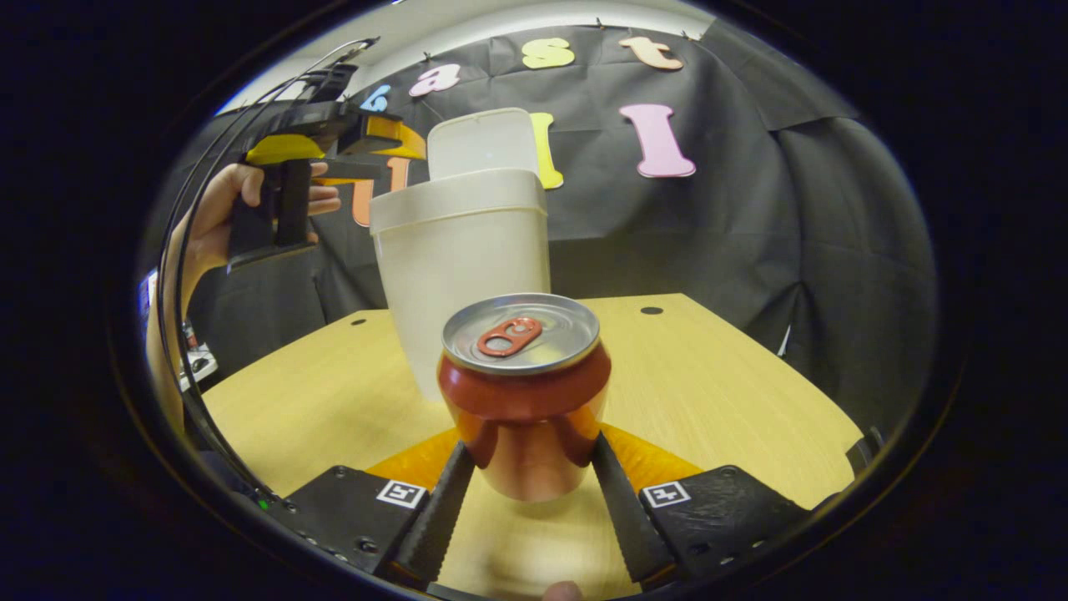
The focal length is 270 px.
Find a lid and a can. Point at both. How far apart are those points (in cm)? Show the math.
Lid: pixel (517, 335), depth ≈ 8.9 cm
Can: pixel (524, 368), depth ≈ 7.5 cm
Difference across the image ≈ 1.0 cm
Depth difference = 8.9 − 7.5 = 1.4 cm
Distance = √(difference across the image² + depth difference²) = √(1.0² + 1.4²) = 1.7 cm
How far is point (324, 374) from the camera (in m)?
0.396
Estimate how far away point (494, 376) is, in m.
0.078
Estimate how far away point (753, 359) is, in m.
0.312
